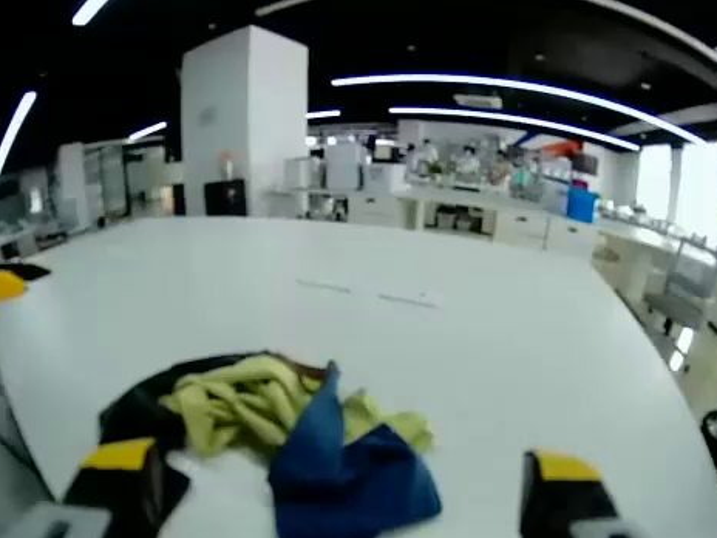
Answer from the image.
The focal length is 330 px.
<question>Length of the straight line joining the point at (558, 146) and the strip at (366, 296)? Answer in feet.</question>
<answer>Roughly 22.7 ft.</answer>
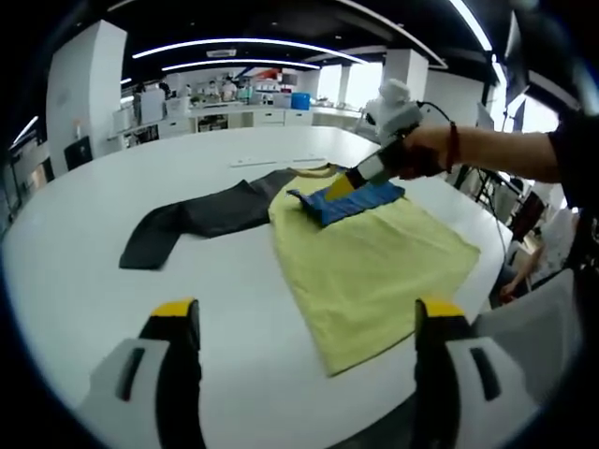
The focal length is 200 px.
<question>Length of the straight line joining the dark grey sleeve at (197, 220) and the thin white strip at (276, 163)? Answer in feet.</question>
<answer>Roughly 1.0 ft.</answer>
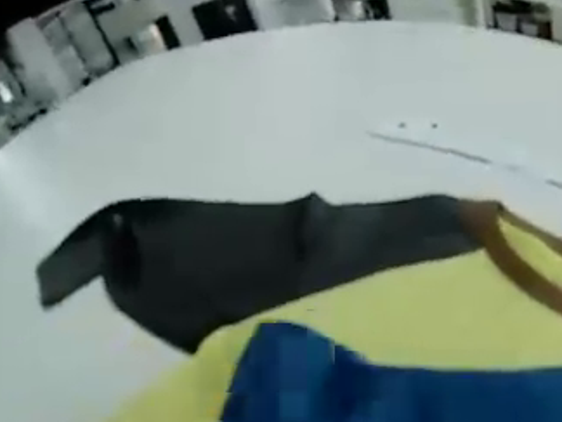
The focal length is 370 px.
<question>Length of the straight line joining the point at (182, 75) and the point at (58, 28)? Answer in feet.</question>
<answer>Roughly 17.9 ft.</answer>
